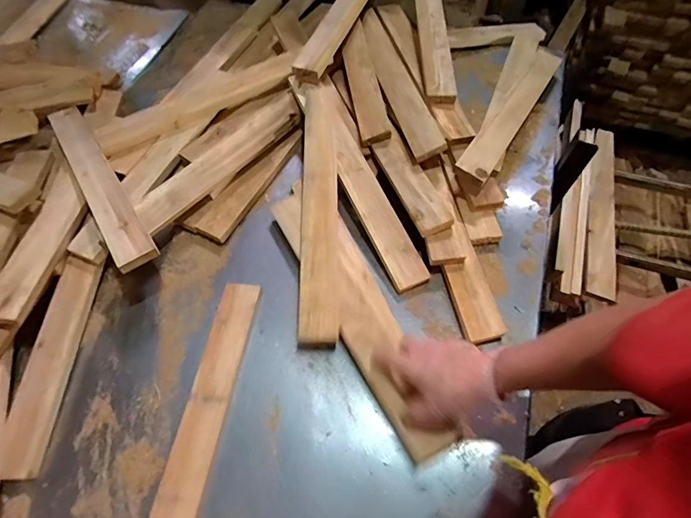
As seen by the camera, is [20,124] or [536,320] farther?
[20,124]

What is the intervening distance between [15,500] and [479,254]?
2.606 ft

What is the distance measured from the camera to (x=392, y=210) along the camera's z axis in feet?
2.436

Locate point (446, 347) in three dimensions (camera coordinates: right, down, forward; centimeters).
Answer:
(13.4, 11.6, 53.1)

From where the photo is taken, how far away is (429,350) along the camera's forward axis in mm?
543

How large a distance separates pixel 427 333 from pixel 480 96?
2.092ft

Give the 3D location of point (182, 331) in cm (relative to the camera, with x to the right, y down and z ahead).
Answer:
(-26.6, 11.8, 65.6)

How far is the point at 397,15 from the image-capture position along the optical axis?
1.043m

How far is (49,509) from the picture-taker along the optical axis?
0.547 metres

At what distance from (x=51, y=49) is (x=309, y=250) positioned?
1.171 meters

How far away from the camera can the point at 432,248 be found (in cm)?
69.2

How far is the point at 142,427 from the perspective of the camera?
59.4cm

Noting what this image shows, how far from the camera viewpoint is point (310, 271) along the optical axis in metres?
0.655

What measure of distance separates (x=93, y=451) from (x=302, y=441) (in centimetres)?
30.3

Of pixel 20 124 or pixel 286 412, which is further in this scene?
pixel 20 124

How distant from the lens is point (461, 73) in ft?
3.341

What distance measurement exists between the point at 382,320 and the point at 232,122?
0.539 m

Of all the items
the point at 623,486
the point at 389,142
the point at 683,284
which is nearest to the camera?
the point at 623,486

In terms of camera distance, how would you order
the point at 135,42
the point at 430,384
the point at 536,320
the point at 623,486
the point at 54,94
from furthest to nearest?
the point at 135,42 → the point at 54,94 → the point at 536,320 → the point at 430,384 → the point at 623,486

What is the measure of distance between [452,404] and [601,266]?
26.94 inches

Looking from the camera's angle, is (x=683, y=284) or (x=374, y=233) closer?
(x=374, y=233)

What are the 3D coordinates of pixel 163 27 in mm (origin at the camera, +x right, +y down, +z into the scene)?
(-525, -666, 1158)

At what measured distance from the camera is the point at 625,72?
61.73 inches
